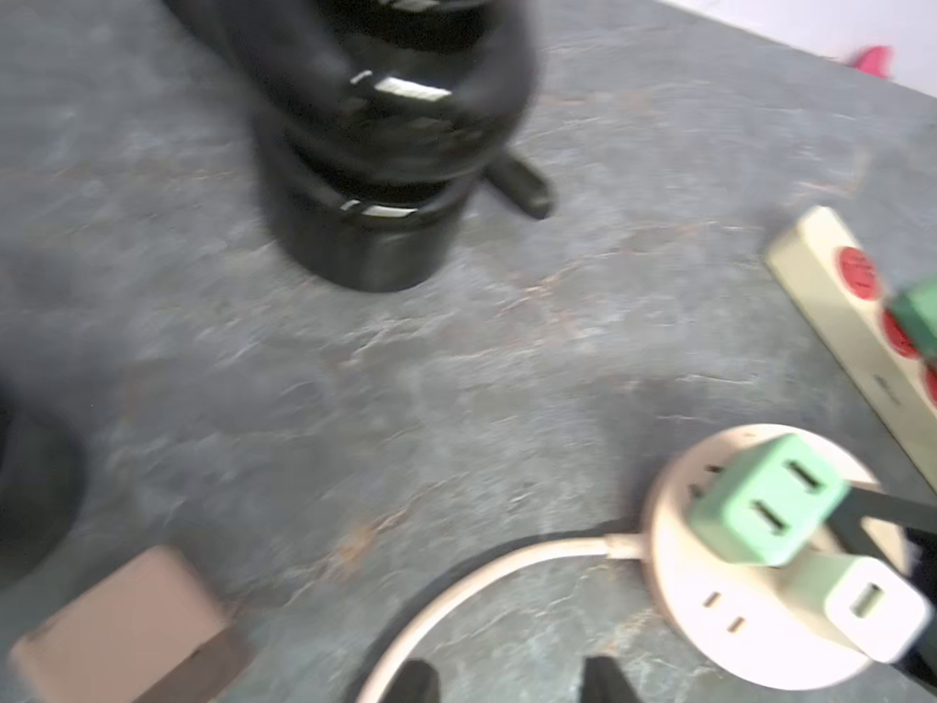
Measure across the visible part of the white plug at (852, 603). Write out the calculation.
True size ≈ 2.9 cm
Endpoints: (836, 641), (874, 557)
Size in pixels = √((874 - 836)² + (641 - 557)²) = 92 px
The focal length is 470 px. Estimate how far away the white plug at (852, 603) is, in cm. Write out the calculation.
Depth = focal length · true size / size in pixels = 470 · 2.9 / 92 = 14.8 cm
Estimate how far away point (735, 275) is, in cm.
31.2
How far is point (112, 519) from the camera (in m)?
0.16
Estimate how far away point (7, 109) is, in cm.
18.5
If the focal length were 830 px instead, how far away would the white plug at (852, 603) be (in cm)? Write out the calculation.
Depth = focal length · true size / size in pixels = 830 · 2.9 / 92 = 26.2 cm
